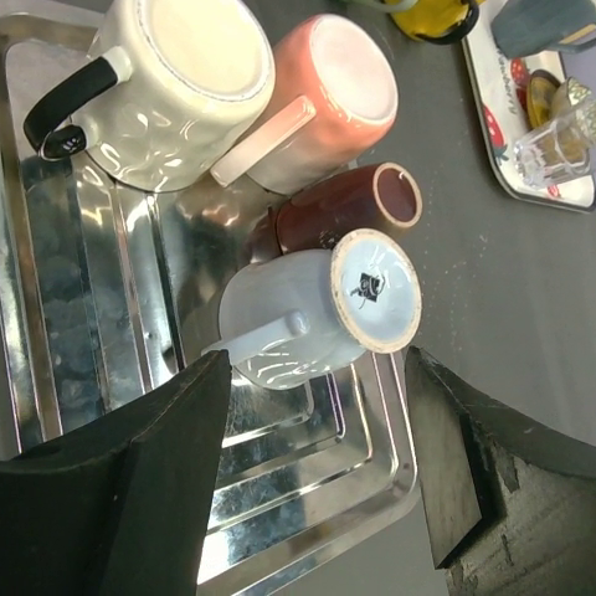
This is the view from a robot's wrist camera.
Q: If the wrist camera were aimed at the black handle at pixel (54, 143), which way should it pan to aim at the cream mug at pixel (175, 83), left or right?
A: Right.
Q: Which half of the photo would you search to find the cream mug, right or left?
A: Left.
